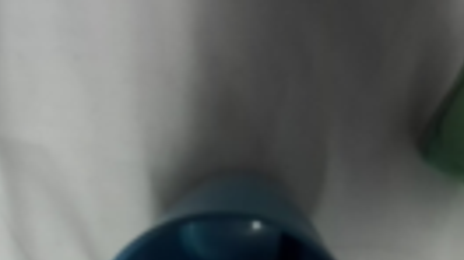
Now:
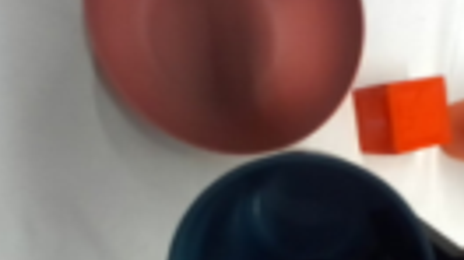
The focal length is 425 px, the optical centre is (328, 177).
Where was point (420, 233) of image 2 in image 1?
on the gripper
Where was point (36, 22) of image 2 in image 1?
out of view
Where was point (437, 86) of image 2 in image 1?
out of view
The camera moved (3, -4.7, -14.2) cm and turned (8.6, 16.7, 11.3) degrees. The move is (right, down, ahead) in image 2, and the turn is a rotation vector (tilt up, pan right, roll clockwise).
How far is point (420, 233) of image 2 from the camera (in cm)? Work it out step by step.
Same point in image 1: it moves with the camera, so can't triangulate
Depth ≈ 13.1 cm
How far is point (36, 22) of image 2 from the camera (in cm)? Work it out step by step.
Same point in image 1: out of view, so can't triangulate
Depth ≈ 27.2 cm
